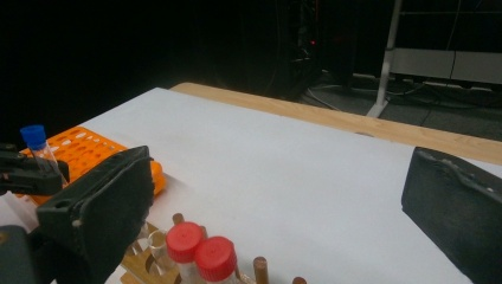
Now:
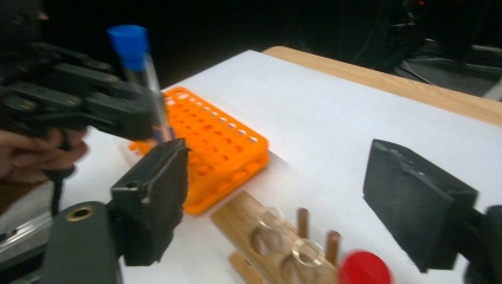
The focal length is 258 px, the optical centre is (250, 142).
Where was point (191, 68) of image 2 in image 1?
[103, 109]
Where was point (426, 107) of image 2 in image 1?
[300, 122]
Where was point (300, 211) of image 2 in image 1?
[174, 216]
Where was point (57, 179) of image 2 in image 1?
out of view
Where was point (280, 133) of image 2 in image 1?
[179, 158]
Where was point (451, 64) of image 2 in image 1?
[343, 89]
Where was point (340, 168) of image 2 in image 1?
[230, 181]
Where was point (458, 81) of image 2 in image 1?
[350, 102]
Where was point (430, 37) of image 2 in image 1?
[325, 68]
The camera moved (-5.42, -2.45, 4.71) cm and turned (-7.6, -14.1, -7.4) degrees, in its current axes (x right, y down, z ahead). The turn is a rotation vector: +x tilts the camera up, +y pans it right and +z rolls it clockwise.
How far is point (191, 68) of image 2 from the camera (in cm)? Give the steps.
Same point in image 1: (103, 109)
Lens distortion: small
Corrected for the turn = (103, 109) rotated by (7.6, 14.1, 7.4) degrees = (182, 65)
Shift in x = 182 − 191 = -9 px, too small to triangulate
Depth by eye ≈ 113.9 cm
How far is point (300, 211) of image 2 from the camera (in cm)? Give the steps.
Same point in image 1: (174, 216)
Lens distortion: small
Corrected for the turn = (174, 216) rotated by (7.6, 14.1, 7.4) degrees = (235, 172)
Shift in x = 235 − 300 = -65 px
Pixels from centre = 235 − 250 = -15 px
Depth = (focal length × move right − pixels from centre × move ahead) ÷ shift = (258 × (-5.42) − (-15) × 4.71) ÷ (-65) = (-1398.36 − (-70.65)) ÷ (-65) = -1327.71 ÷ (-65) = 20.4 cm
